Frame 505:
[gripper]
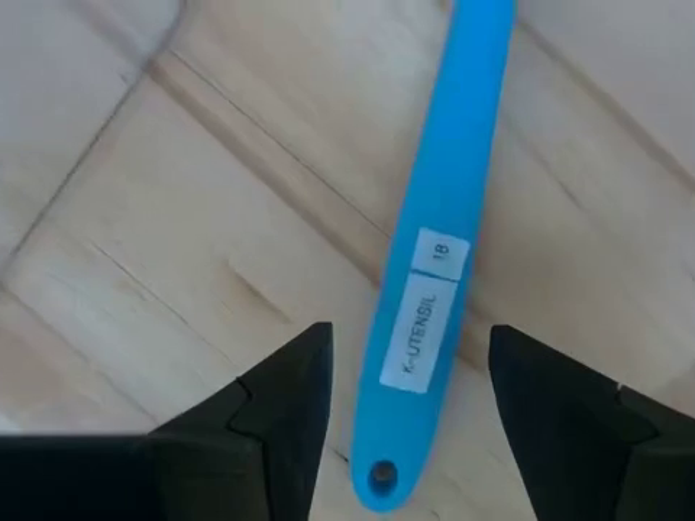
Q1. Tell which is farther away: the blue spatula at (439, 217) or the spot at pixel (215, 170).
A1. spot at pixel (215, 170)

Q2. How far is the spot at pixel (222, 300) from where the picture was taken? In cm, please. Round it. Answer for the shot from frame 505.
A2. 14

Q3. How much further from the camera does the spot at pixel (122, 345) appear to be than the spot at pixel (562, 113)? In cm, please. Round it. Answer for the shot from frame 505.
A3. 3

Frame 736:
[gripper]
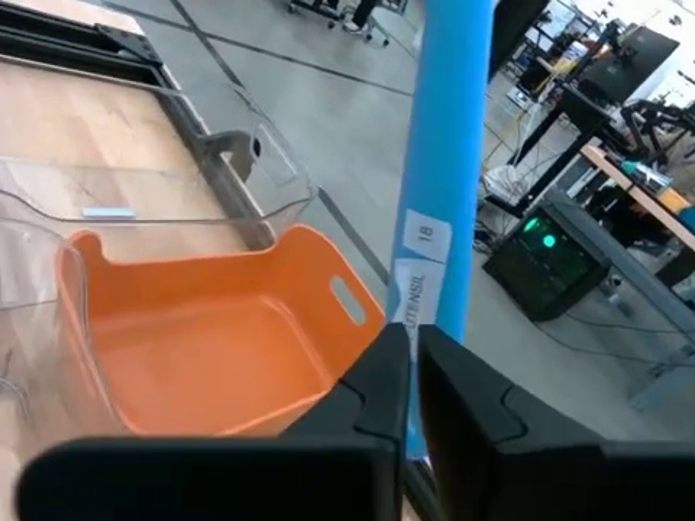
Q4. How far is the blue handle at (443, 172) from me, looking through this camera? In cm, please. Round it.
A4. 9

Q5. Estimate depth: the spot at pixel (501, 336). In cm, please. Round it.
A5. 241

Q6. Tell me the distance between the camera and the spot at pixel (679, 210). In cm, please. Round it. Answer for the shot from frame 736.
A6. 244

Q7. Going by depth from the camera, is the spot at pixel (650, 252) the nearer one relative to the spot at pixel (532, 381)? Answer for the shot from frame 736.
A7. No

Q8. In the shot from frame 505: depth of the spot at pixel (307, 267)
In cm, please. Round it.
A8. 13

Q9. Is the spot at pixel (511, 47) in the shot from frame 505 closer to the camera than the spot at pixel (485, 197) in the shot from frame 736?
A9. Yes

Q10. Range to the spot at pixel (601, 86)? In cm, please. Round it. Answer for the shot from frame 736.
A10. 312

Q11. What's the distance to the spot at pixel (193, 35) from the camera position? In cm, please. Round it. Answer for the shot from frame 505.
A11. 13

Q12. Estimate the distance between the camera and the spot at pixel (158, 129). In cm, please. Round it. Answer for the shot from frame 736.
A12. 53

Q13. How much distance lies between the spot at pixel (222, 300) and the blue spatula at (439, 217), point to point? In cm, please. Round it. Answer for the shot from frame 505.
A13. 7

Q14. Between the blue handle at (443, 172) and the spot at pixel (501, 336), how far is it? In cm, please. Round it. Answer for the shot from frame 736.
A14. 248

